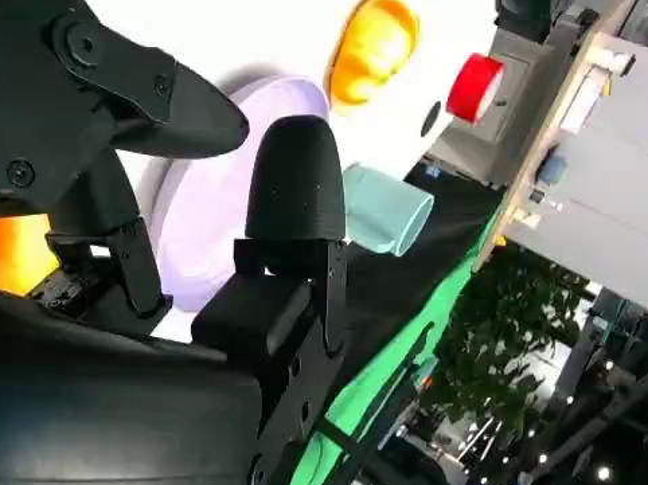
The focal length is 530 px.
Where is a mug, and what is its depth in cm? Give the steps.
Position in the image: (387, 212)
Opposite edges: (363, 246), (392, 179)
Span in the image = sqrt((392 - 363)**2 + (246 - 179)**2) = 73 px
Physical span ~ 8.0 cm
Depth = focal length * physical span / span in the image = 530 * 8.0 / 73 = 58.1 cm
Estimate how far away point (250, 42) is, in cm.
33.1
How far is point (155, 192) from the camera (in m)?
0.33
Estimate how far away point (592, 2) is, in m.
1.77
